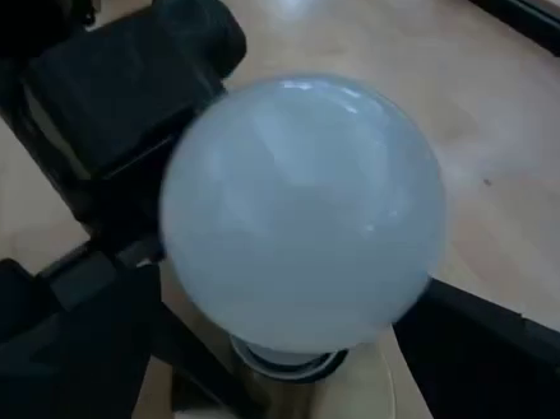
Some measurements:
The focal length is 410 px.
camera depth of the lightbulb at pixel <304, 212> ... 7.3 centimeters
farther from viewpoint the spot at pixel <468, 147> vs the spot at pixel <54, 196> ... the spot at pixel <468, 147>
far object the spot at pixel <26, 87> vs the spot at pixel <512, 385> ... the spot at pixel <26, 87>
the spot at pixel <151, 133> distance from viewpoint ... 10.7 centimeters
